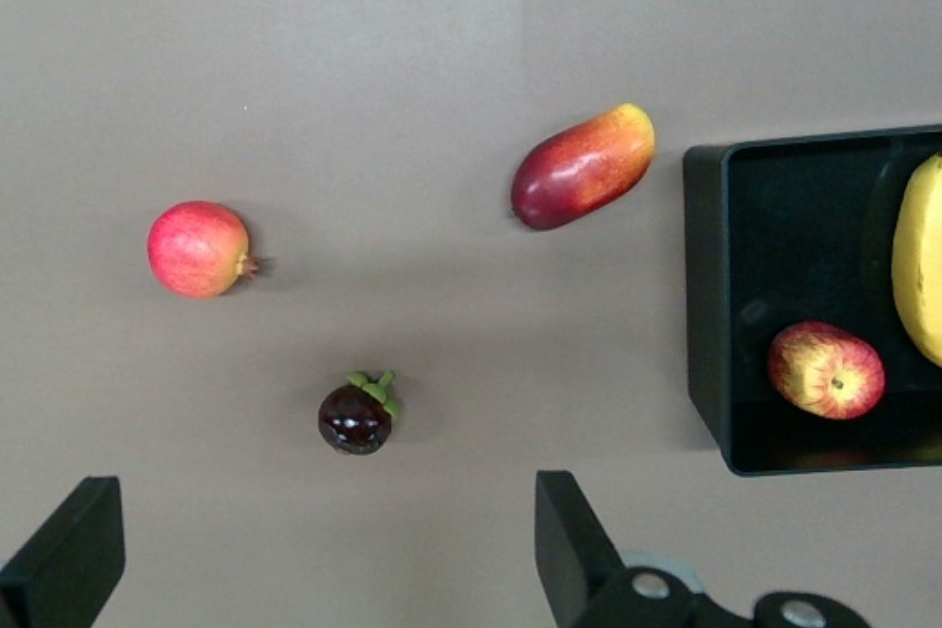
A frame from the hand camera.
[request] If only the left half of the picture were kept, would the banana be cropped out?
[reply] yes
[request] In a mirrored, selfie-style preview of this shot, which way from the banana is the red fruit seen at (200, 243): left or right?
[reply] right
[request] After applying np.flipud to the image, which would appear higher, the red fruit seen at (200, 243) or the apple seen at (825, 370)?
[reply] the apple
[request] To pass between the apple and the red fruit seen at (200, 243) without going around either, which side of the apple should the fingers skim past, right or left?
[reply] left
